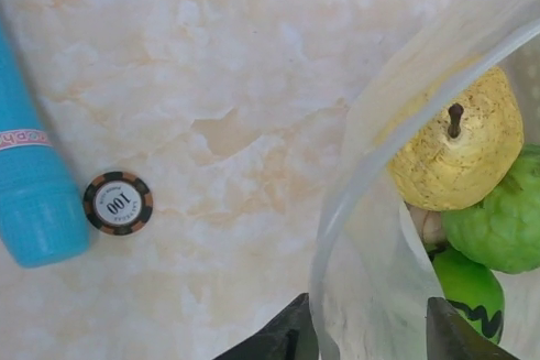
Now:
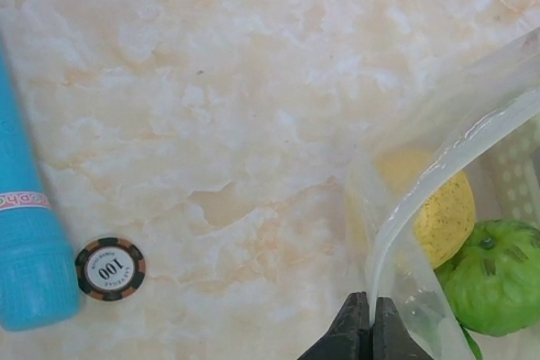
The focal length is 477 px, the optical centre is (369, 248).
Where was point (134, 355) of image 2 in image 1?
[149, 286]
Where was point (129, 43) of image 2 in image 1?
out of view
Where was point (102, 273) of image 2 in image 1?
[111, 208]
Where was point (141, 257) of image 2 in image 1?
[147, 190]
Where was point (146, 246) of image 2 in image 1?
[152, 179]
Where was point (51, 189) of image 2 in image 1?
[51, 123]
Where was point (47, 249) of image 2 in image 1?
[50, 188]
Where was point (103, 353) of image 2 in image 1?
[120, 286]
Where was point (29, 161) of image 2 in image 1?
[22, 95]
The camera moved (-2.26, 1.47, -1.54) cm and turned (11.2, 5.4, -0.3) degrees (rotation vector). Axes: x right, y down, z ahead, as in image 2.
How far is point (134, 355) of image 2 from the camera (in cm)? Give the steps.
In image 1: (149, 286)
Lens distortion: small
Without the rotation = (149, 286) rotated by (-11.2, -5.4, 0.3) degrees = (82, 386)
Shift in x = 82 - 134 = -52 px
Pixels from centre = 82 - 369 = -287 px
Depth = (focal length · move right - pixels from centre · move ahead) / shift = (477 · (-2.26) - (-287) · (-1.54)) / (-52) = (-1078.02 - 441.98) / (-52) = -1520 / (-52) = 29.2 cm
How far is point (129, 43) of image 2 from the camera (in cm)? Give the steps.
In image 1: out of view, so can't triangulate
Depth by eye ≈ 32.0 cm
